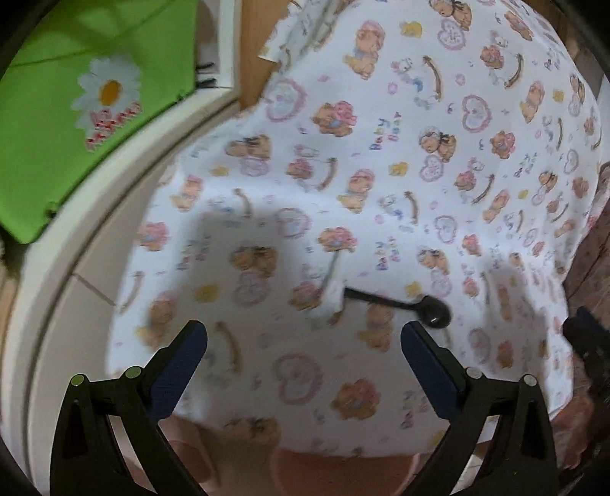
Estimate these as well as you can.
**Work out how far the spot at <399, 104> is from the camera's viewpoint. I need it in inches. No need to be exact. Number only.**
6

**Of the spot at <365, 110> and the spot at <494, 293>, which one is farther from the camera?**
spot at <494, 293>

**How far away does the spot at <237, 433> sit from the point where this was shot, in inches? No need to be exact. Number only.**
4

